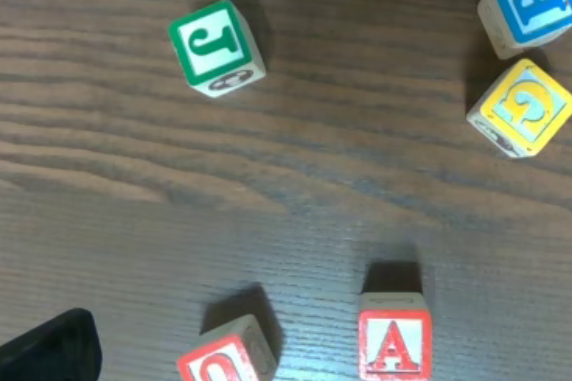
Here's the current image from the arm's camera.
Tell me the gap between the fingertips and the yellow cube @ [523, 108].

5.8 inches

